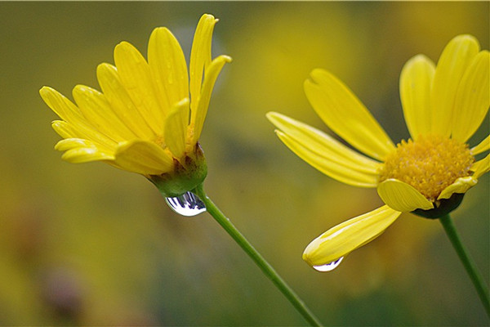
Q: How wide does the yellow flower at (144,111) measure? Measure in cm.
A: 2.6
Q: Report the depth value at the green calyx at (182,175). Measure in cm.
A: 12.6
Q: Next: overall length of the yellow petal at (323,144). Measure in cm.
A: 1.8
